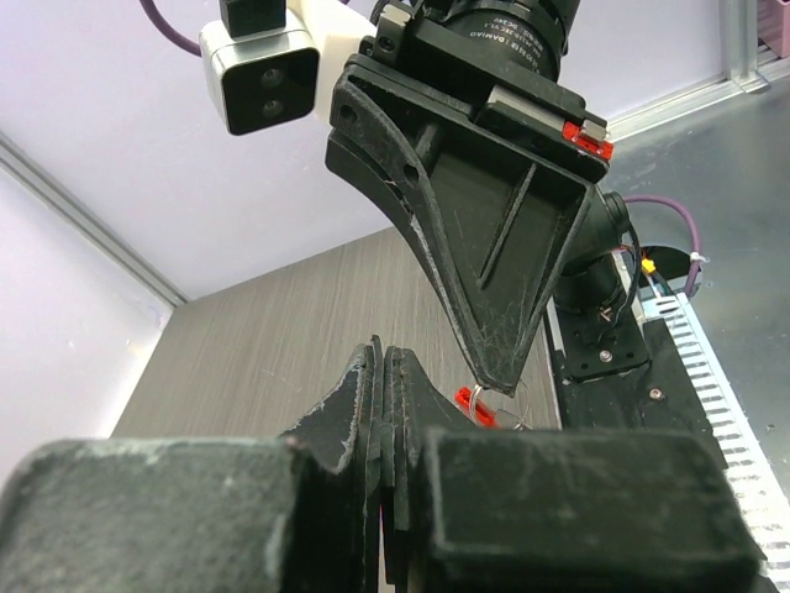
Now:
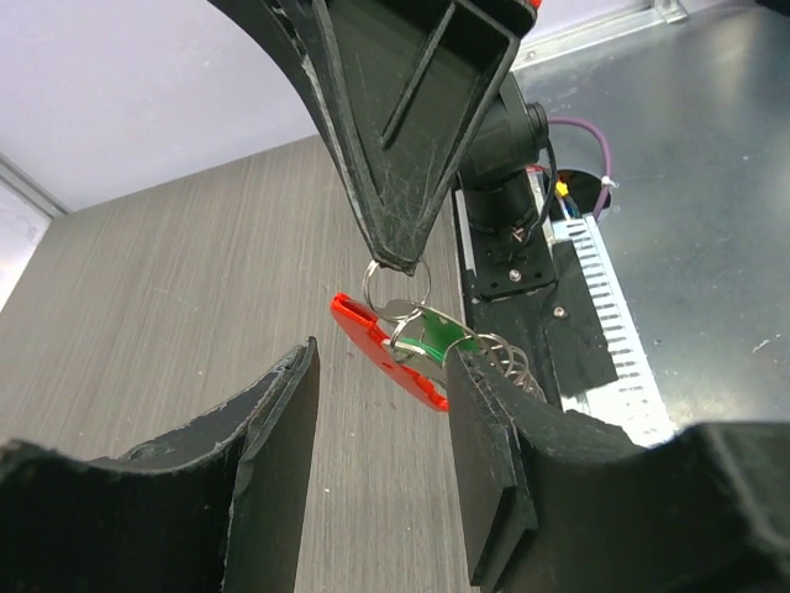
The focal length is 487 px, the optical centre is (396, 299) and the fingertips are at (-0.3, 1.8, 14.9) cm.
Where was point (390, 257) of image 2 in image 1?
[493, 383]
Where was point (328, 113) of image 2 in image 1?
[433, 260]
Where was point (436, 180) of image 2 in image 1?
[529, 312]
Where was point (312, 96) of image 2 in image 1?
[419, 247]
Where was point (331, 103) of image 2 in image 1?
[436, 254]
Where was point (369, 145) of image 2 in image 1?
[469, 286]
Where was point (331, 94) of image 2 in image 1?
[435, 247]
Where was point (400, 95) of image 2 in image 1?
[493, 241]
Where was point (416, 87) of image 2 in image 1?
[507, 234]
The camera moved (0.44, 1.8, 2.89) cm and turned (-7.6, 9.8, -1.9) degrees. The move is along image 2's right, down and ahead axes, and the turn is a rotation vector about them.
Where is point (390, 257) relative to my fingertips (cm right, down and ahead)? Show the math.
In image 1: (493, 383)
Lens distortion: small
With the camera's turn undone = (493, 383) rotated by (7.6, -9.8, 1.9) degrees = (406, 318)
Disparity in y = 318 - 257 = 61 px
Pixels from centre = 318 - 299 = 19 px
Depth = (focal length · move down - pixels from centre · move ahead) / disparity = (487 · 1.8 - 19 · 2.89) / 61 = (876.6 - 54.91) / 61 = 821.69 / 61 = 13.5 cm
Right of the camera = (x - centre x) · depth / focal length = (390 - 396) · 13.5 / 487 = -0.2 cm
Down from the camera = (y - centre y) · depth / focal length = (257 - 299) · 13.5 / 487 = -1.2 cm
From the fingertips = (right, down, depth) - fingertips = (-0.2, -1.2, 13.5) - (-0.3, 1.8, 14.9) = (0.1, -3.0, -1.4) cm
If I closed now, would that point be between the fingertips? no
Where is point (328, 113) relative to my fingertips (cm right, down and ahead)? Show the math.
In image 1: (433, 260)
Lens distortion: small
With the camera's turn undone = (433, 260) rotated by (7.6, -9.8, 1.9) degrees = (352, 194)
Disparity in y = 194 - 113 = 81 px
Pixels from centre = 194 - 299 = -105 px
Depth = (focal length · move down - pixels from centre · move ahead) / disparity = (487 · 1.8 - (-105) · 2.89) / 81 = (876.6 - (-303.45)) / 81 = 1180.05 / 81 = 14.6 cm
Right of the camera = (x - centre x) · depth / focal length = (328 - 396) · 14.6 / 487 = -2.0 cm
Down from the camera = (y - centre y) · depth / focal length = (113 - 299) · 14.6 / 487 = -5.6 cm
From the fingertips = (right, down, depth) - fingertips = (-2.0, -5.6, 14.6) - (-0.3, 1.8, 14.9) = (-1.7, -7.4, -0.3) cm
If I closed now, would that point be between the fingertips? no
